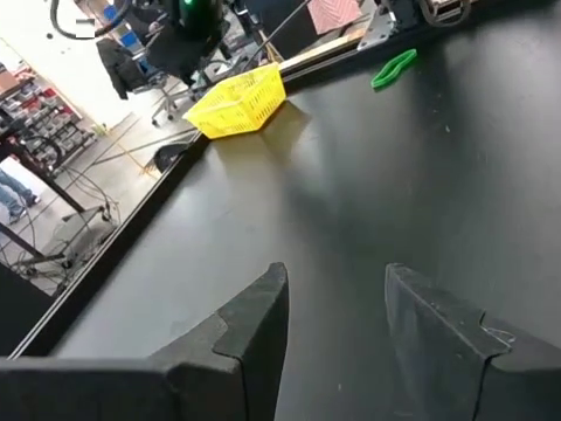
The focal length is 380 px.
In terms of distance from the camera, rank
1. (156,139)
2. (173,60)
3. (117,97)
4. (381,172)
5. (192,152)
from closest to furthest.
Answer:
(381,172), (173,60), (192,152), (156,139), (117,97)

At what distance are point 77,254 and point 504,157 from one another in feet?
10.62

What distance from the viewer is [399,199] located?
310 millimetres

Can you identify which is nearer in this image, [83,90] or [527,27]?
[527,27]

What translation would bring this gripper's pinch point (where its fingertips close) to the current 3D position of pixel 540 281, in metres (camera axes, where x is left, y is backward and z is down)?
(-0.128, -0.092, 0.019)

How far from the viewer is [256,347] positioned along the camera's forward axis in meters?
0.07

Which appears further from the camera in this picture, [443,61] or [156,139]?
[156,139]

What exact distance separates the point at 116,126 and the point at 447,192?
4733mm

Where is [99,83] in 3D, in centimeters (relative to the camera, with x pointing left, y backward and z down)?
(198.2, -429.2, -139.7)

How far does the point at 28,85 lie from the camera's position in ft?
12.56

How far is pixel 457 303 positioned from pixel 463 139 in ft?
0.95

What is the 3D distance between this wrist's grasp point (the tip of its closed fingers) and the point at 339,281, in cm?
17.6

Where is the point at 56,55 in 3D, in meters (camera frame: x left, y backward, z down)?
(2.291, -4.020, -1.590)

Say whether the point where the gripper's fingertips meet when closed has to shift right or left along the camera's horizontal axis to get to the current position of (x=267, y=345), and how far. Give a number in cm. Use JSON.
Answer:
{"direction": "left", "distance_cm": 1.9}

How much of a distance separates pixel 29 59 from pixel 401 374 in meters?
4.73

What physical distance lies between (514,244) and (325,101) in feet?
1.24

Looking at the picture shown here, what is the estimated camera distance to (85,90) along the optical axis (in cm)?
420.7

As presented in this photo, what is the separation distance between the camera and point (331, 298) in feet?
0.89

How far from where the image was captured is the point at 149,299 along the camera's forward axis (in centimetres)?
40.0

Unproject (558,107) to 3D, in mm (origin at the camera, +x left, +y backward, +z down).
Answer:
(-225, -291, -84)

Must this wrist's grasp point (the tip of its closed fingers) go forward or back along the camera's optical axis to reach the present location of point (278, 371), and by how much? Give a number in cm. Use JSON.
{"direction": "back", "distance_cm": 2.0}

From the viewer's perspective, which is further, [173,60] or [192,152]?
[192,152]

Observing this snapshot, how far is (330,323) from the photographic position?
0.26 m

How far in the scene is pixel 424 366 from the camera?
77 mm

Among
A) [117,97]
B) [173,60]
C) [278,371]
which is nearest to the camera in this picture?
[278,371]

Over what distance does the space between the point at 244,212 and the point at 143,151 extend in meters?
3.71

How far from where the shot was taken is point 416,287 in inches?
3.39
